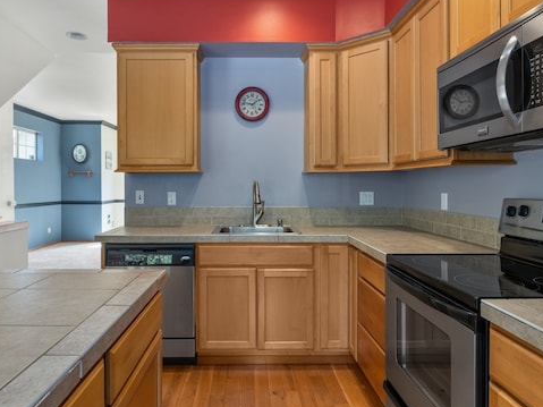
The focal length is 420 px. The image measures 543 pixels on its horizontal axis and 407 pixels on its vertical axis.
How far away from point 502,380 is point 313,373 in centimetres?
172

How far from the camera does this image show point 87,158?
8.65m

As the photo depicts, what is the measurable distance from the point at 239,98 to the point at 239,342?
1.90m

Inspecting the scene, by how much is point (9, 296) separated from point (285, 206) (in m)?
2.49

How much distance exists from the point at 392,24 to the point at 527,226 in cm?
161

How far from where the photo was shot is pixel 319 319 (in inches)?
110

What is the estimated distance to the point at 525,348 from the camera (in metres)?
1.07

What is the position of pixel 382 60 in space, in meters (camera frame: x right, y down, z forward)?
(0.75, -0.97, 2.92)

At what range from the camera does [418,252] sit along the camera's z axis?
209 cm

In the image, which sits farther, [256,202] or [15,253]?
[15,253]

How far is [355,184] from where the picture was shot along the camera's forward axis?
11.4 ft

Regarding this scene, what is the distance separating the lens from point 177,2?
301cm

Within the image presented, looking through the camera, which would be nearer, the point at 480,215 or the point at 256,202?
the point at 480,215

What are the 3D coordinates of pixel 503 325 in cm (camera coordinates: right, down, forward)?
(61, 32, 113)

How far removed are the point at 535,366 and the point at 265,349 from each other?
1967 millimetres

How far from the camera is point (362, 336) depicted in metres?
2.54

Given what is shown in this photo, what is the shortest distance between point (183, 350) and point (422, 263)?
5.63ft

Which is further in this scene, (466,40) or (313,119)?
(313,119)

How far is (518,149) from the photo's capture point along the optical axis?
196cm

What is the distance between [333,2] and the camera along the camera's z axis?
307 cm

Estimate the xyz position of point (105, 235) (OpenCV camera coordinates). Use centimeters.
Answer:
(-109, 21, 269)

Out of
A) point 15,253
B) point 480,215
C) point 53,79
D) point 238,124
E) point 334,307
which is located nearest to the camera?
point 480,215

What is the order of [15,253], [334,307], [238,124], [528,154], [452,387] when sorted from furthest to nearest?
[15,253] → [238,124] → [334,307] → [528,154] → [452,387]
